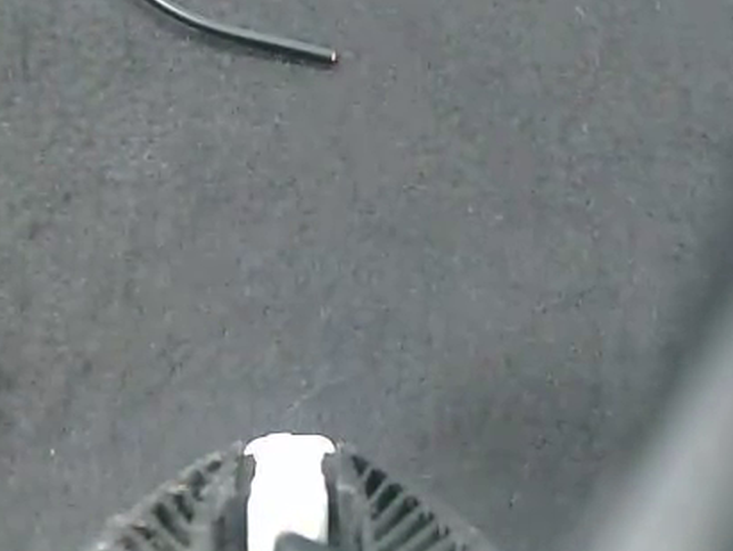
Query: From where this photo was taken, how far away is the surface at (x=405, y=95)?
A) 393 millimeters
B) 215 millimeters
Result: B) 215 millimeters
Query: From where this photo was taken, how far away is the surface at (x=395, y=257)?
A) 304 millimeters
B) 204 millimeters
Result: B) 204 millimeters
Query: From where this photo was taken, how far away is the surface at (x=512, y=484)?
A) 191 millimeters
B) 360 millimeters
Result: A) 191 millimeters
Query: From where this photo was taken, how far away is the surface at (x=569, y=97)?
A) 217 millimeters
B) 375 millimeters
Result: A) 217 millimeters
